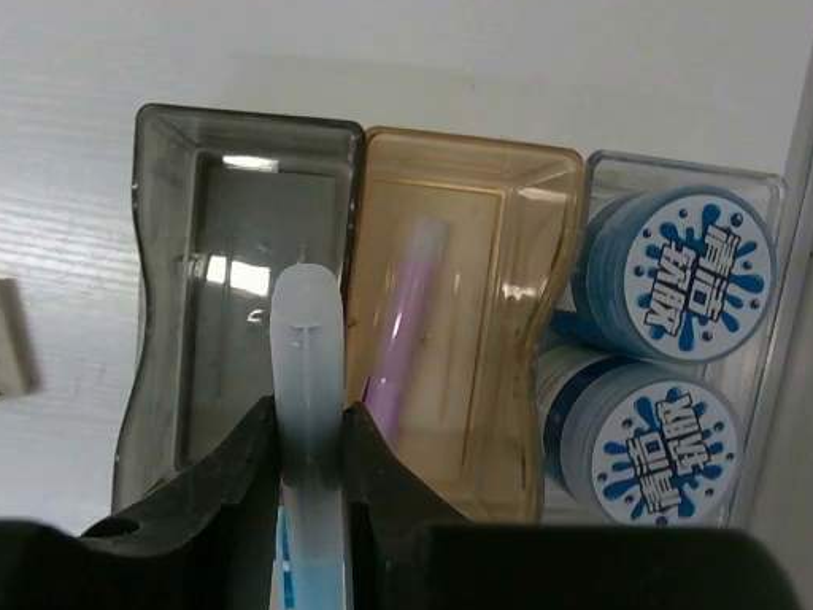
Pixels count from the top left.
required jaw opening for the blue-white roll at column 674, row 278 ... 6.8 cm
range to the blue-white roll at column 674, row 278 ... 21.7 cm
